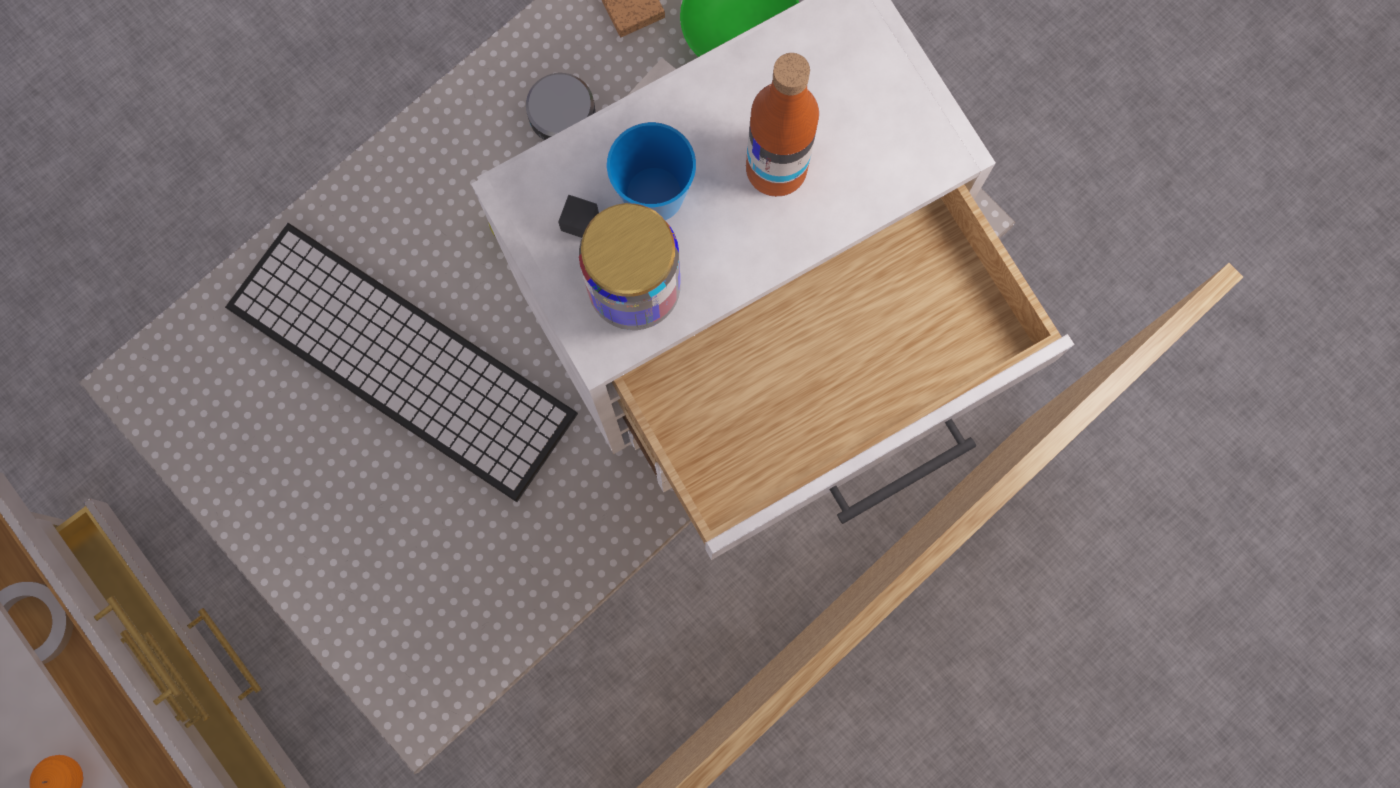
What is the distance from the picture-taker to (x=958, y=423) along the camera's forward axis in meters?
2.392

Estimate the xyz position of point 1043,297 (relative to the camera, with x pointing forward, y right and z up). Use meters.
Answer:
(2.432, 0.573, 0.161)

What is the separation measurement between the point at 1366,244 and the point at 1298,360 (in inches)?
9.37

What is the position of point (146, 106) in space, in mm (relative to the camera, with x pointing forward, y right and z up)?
(2493, -947, 492)

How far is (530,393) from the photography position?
1759 mm

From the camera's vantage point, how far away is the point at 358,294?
5.856 ft

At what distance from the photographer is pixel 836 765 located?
7.509ft

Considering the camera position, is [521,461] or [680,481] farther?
[521,461]

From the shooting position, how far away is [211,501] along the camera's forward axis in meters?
1.751

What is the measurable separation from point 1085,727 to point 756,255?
4.108ft

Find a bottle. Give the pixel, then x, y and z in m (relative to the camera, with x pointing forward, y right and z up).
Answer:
(782, 129), at (1.248, 0.071, 0.227)

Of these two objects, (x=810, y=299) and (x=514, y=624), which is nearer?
(x=810, y=299)

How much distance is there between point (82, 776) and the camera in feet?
5.945

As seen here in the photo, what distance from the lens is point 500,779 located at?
7.494 feet

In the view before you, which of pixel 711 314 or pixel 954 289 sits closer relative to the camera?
pixel 711 314

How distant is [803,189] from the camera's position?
55.25 inches

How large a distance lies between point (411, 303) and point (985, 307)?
0.713 meters

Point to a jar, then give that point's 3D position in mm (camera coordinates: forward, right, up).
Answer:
[631,266], at (1254, -59, 110)

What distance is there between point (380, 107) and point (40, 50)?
59.9 cm
